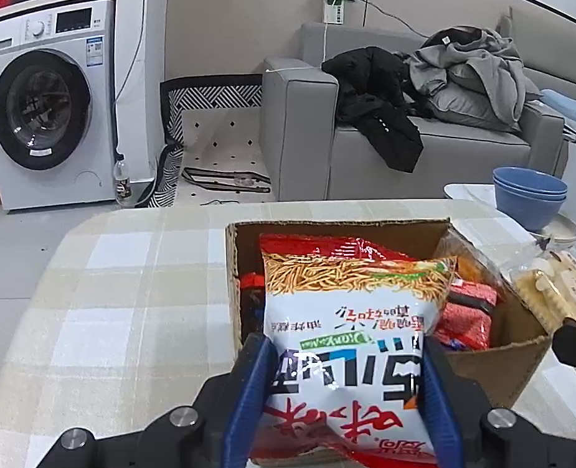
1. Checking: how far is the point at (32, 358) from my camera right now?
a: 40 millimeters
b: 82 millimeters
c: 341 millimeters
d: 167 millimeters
c
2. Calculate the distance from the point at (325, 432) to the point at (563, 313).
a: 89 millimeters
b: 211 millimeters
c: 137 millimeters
c
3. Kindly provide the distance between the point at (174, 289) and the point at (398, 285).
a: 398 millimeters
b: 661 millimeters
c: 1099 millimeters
a
